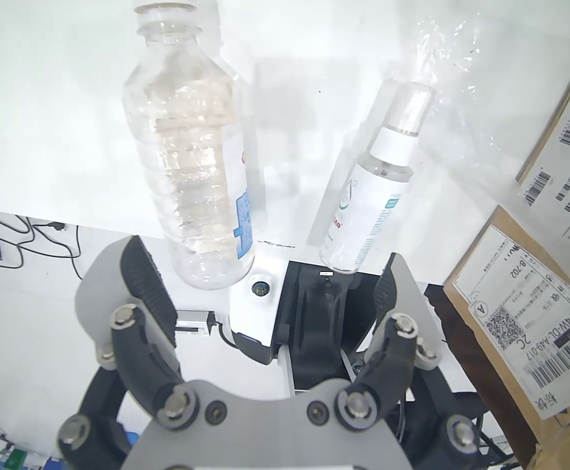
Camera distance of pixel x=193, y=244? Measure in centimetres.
15.6 centimetres or so.

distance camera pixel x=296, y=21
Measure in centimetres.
Roughly 14.1 centimetres.

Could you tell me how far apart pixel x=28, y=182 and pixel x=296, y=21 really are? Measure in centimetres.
Around 25.2 centimetres.

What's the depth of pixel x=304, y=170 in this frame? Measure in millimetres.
Its depth is about 196 millimetres.

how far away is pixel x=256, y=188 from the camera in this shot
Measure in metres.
Maybe 0.203 metres.

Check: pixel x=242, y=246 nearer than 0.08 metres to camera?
No.

